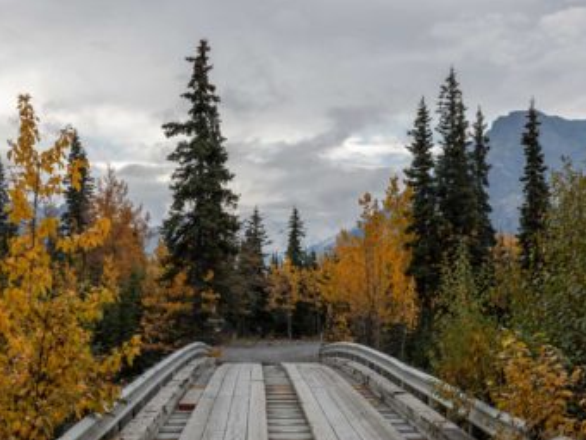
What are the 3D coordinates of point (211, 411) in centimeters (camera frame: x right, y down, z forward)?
(-128, 299, 1151)

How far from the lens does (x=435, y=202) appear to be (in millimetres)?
42780

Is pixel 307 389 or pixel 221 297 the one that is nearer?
pixel 307 389

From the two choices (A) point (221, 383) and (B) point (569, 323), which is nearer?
(B) point (569, 323)

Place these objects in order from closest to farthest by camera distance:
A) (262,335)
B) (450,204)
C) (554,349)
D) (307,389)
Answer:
(554,349), (307,389), (450,204), (262,335)

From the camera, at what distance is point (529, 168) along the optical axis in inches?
1795

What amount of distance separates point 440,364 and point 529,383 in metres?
3.86

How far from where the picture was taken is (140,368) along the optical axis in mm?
37824

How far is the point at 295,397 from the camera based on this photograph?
13.6 metres

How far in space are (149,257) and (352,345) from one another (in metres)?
41.1

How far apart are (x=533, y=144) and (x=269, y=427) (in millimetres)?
40748

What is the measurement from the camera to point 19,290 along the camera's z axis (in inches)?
260

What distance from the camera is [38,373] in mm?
6283

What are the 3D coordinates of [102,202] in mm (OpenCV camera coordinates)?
(-13075, -1154, 51330)

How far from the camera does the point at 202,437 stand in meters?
9.40

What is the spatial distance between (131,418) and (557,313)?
5.60m

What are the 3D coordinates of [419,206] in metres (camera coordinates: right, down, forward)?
(7.12, -0.75, 42.11)

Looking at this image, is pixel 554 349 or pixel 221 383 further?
pixel 221 383

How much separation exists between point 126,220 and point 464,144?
23.4 meters

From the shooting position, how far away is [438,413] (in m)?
9.93

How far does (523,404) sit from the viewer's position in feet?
21.3

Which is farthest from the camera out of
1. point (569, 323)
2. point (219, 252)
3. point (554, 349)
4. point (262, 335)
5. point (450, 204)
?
point (262, 335)

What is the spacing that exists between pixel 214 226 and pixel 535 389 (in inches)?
1127
